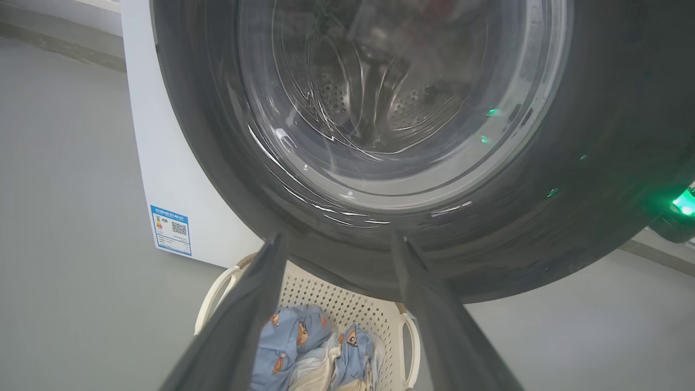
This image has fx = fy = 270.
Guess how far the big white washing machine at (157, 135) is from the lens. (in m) 0.372 m
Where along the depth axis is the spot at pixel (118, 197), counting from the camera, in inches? 24.2 in
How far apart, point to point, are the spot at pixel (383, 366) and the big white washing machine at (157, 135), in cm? 49.8 cm
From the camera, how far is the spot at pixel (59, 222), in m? 0.518 m
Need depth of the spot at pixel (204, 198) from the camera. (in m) 0.432 m
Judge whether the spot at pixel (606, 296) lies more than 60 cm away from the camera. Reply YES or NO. YES
